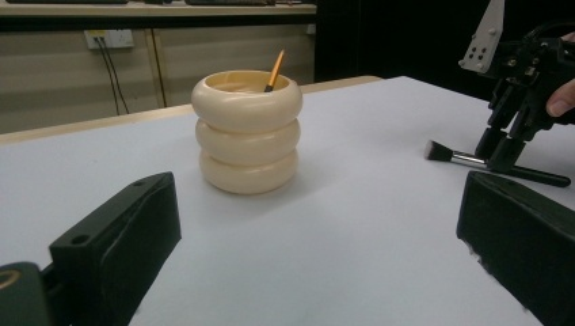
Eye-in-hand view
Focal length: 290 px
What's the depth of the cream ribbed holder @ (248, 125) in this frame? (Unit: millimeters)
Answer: 244
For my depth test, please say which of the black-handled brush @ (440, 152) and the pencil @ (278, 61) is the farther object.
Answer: black-handled brush
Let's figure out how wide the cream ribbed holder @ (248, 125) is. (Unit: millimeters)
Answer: 95
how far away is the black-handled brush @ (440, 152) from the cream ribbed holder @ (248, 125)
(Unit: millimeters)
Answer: 243
